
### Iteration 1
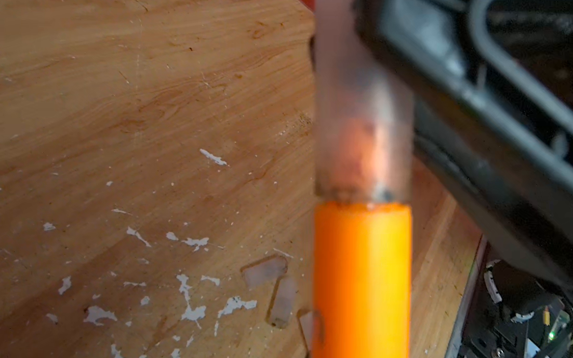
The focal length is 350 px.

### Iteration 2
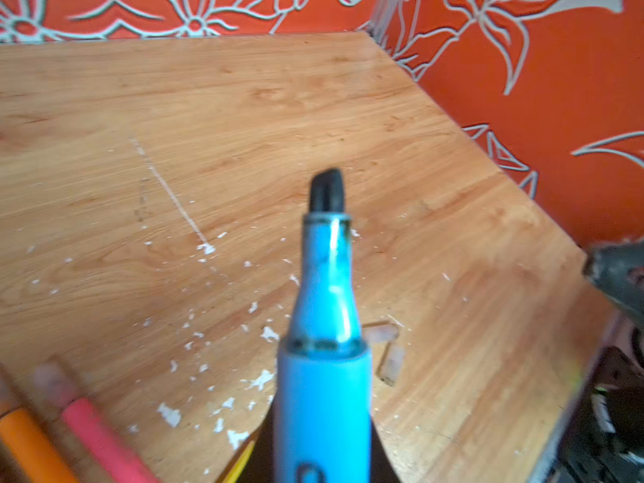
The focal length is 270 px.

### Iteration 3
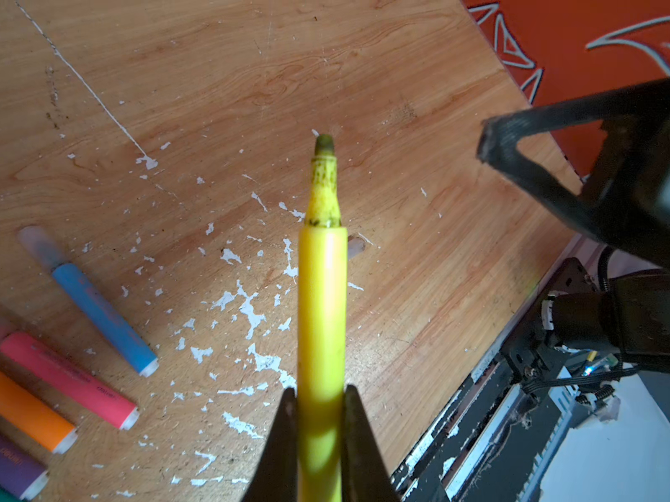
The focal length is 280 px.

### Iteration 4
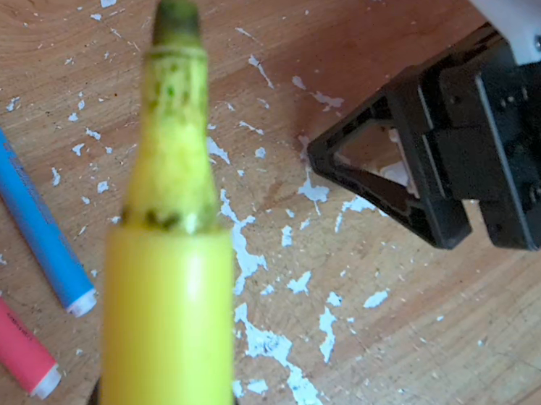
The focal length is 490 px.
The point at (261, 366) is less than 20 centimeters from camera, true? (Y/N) N
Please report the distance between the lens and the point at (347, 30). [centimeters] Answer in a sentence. I'd say 32.1 centimeters.
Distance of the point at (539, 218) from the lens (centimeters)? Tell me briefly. 20.3 centimeters from the camera.
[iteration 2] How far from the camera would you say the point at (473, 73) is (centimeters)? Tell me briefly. About 58.4 centimeters from the camera.
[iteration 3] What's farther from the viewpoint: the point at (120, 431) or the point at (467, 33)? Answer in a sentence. My answer is the point at (467, 33).
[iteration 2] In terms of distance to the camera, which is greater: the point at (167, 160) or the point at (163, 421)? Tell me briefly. Farther: the point at (167, 160)
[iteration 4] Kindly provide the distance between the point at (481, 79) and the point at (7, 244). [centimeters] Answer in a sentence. I get 20.5 centimeters.
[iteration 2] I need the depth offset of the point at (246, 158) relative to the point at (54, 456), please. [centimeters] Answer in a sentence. It's 17.7 centimeters deeper.
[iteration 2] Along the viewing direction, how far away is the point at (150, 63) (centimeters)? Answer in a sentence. Its depth is about 38.8 centimeters.
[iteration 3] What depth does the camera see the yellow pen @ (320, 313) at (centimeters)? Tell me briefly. About 8.2 centimeters.
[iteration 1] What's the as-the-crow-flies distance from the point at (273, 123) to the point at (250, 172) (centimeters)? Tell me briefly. Roughly 8.2 centimeters.
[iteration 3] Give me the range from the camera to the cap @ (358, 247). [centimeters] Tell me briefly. Roughly 30.3 centimeters.
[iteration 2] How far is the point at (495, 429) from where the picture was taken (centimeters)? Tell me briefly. Depth: 29.0 centimeters.
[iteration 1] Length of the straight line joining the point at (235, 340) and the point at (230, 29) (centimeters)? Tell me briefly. About 39.5 centimeters apart.
